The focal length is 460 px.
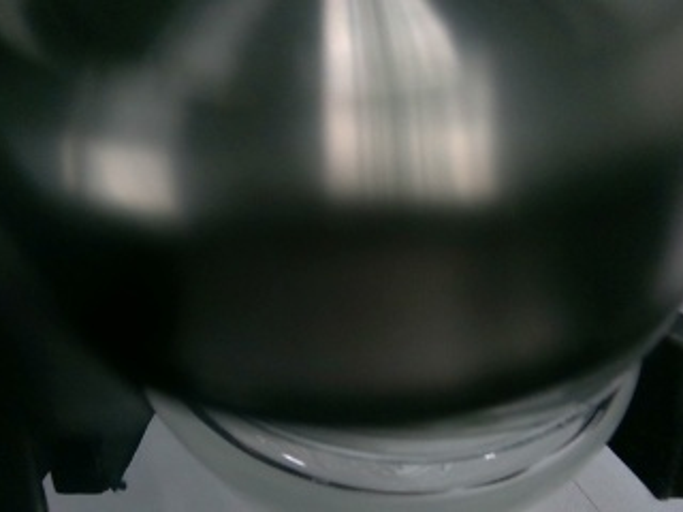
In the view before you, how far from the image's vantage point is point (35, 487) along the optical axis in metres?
0.05

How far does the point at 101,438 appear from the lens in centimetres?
6.6

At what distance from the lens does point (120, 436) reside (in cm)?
7.0

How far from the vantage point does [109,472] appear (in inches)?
2.65

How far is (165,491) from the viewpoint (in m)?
0.18

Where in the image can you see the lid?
(376, 214)

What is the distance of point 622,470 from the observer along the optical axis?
19.2 centimetres

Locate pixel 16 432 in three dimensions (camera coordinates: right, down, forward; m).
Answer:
(-0.039, 0.021, 0.053)

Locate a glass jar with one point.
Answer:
[398,466]

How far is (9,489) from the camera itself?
4.7 centimetres

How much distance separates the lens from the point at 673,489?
0.244 feet
